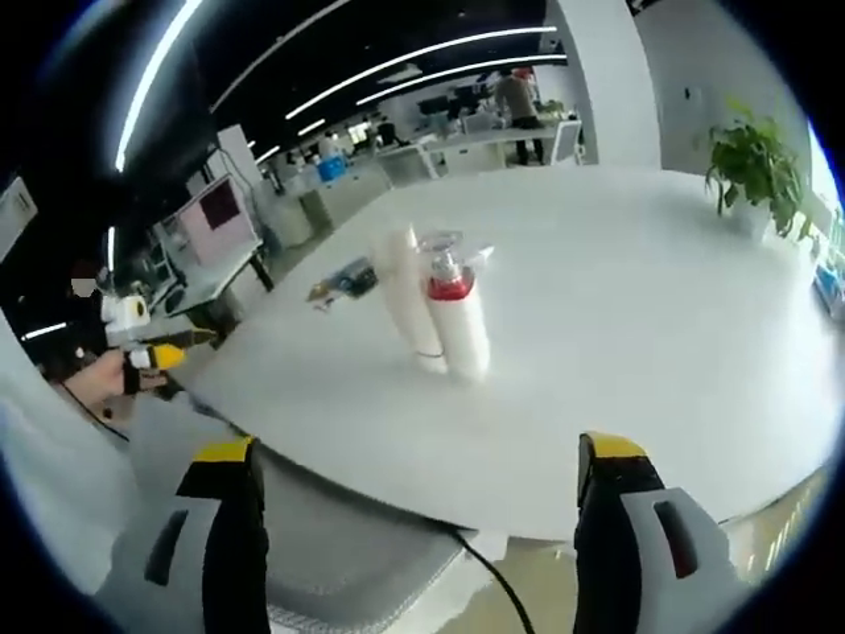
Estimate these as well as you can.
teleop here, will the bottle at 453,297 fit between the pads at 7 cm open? yes
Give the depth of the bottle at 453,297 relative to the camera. The depth is 237 mm.
